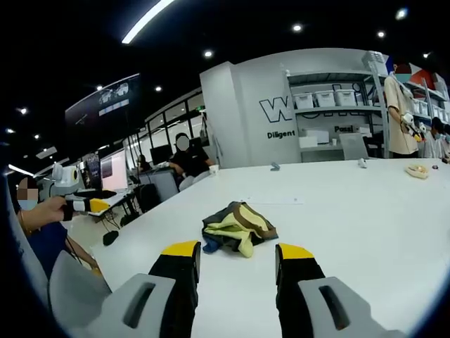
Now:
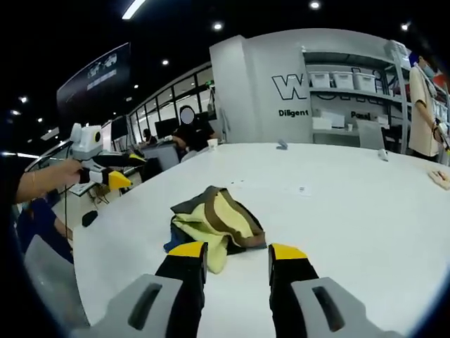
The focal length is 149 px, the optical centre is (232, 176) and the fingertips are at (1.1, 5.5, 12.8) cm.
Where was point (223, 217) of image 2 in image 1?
[249, 218]
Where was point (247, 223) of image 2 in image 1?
[264, 221]
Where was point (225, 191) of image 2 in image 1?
[244, 203]
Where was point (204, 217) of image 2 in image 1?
[236, 221]
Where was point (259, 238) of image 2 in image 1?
[272, 231]
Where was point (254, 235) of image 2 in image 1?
[268, 230]
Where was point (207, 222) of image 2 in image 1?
[239, 223]
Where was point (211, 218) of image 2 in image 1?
[241, 221]
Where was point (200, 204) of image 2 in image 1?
[228, 214]
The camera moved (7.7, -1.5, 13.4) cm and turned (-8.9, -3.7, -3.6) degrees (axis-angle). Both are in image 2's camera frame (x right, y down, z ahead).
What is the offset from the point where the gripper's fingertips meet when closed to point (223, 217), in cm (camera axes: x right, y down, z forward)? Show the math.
Match in image 1: (249, 218)
Lens distortion: small
With the camera's turn undone = (249, 218) rotated by (8.9, 3.7, 3.6) degrees = (256, 195)
Parallax in x = 256 - 223 = 33 px
Pixels from centre = 256 - 232 = 24 px
Depth = (focal length * move right - pixels from centre * move ahead) / parallax = (149 * 7.7 - 24 * 13.4) / 33 = (1147.3 - 321.6) / 33 = 825.7 / 33 = 25.0 cm
Right of the camera: about -1.6 cm
Down from the camera: about 7.1 cm
From the fingertips = (right, down, depth) - fingertips = (-1.6, 7.1, 25.0) - (1.1, 5.5, 12.8) = (-2.7, 1.6, 12.2) cm
Between the fingers? no
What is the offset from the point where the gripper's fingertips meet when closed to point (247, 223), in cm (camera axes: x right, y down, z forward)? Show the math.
Match in image 1: (264, 221)
Lens distortion: small
With the camera's turn undone = (264, 221) rotated by (8.9, 3.7, 3.6) degrees = (271, 199)
Parallax in x = 271 - 247 = 24 px
Pixels from centre = 271 - 232 = 39 px
Depth = (focal length * move right - pixels from centre * move ahead) / parallax = (149 * 7.7 - 39 * 13.4) / 24 = (1147.3 - 522.6) / 24 = 624.7 / 24 = 26.0 cm
Right of the camera: about 2.7 cm
Down from the camera: about 8.6 cm
From the fingertips = (right, down, depth) - fingertips = (2.7, 8.6, 26.0) - (1.1, 5.5, 12.8) = (1.6, 3.1, 13.2) cm
Between the fingers? no
